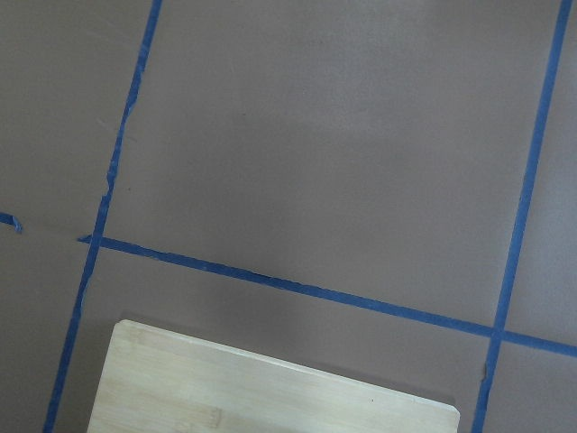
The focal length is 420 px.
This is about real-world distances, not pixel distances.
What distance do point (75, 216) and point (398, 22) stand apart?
383mm

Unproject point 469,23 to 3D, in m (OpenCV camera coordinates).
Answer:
(0.181, -0.193, 0.419)

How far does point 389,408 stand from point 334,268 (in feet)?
0.453

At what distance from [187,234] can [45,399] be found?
21.6 cm

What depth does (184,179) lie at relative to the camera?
16.59 inches

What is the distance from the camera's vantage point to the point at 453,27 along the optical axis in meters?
0.420

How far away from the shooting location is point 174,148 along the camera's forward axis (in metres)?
0.424

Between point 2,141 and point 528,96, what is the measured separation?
0.538 meters

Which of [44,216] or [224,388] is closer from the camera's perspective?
[224,388]

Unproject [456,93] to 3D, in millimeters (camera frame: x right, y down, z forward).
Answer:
(166, -121, 416)

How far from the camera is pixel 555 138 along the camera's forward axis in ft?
1.342

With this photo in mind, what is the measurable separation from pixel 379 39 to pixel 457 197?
177 millimetres

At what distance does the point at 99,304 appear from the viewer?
0.417 m

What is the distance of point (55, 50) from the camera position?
0.435 m

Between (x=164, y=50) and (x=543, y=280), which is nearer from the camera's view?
(x=543, y=280)

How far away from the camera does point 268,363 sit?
1.293 feet

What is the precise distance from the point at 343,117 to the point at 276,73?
0.271ft

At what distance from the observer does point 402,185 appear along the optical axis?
412 mm

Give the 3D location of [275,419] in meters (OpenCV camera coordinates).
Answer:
(-0.013, 0.190, 0.389)

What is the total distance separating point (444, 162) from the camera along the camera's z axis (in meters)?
0.412

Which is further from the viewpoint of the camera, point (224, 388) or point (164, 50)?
point (164, 50)
